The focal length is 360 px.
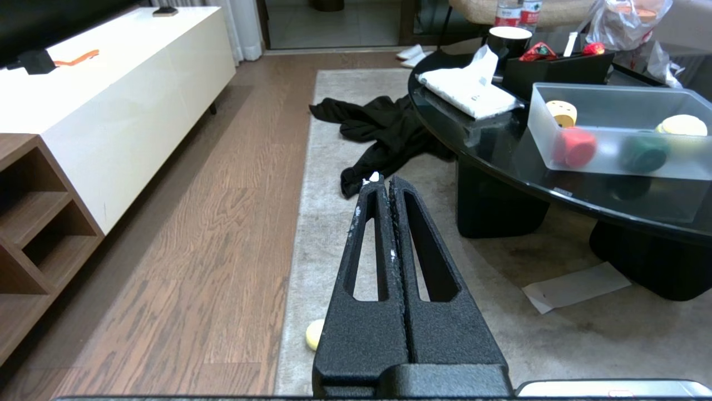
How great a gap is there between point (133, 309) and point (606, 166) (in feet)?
3.423

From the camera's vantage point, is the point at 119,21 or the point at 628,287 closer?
the point at 628,287

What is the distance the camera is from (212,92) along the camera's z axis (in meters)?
1.550

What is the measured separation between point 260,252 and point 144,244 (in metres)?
0.349

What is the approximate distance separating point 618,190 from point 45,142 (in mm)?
1067

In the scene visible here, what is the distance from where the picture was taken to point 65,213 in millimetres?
858

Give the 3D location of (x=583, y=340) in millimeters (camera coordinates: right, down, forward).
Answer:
(501, 301, 793)

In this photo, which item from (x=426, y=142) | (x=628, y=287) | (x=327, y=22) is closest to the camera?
(x=628, y=287)

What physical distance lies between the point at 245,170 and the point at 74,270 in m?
0.631

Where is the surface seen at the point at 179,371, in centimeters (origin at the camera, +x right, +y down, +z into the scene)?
(-37.8, 35.9, 77.1)

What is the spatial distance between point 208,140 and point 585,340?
4.776 feet

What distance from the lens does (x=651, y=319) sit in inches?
32.55

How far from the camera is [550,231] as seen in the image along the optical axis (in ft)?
3.456

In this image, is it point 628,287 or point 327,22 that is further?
point 327,22

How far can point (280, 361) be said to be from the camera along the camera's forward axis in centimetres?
77.6

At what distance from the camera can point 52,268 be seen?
82.4 cm

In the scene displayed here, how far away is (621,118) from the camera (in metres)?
0.652

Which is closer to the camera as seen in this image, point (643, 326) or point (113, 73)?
point (643, 326)

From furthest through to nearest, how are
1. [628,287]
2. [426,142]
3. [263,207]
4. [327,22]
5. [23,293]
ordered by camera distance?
[327,22] → [426,142] → [263,207] → [628,287] → [23,293]

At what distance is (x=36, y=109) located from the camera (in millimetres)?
808

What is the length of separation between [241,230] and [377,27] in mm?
2153

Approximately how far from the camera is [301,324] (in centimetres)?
84.3

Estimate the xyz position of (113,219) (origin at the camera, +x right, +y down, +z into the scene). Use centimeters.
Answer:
(-64.5, 4.2, 95.9)
